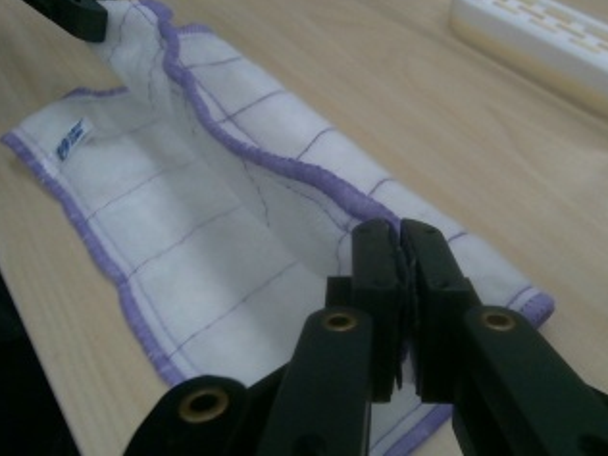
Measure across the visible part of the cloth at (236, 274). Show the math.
Physical size ≈ 13.3 cm
Endpoints: (160, 373), (343, 137)
Apparent size = √((343 - 160)² + (373 - 137)²) = 299 px
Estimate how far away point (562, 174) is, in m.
0.224
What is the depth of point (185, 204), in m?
0.209
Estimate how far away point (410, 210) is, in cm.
19.6
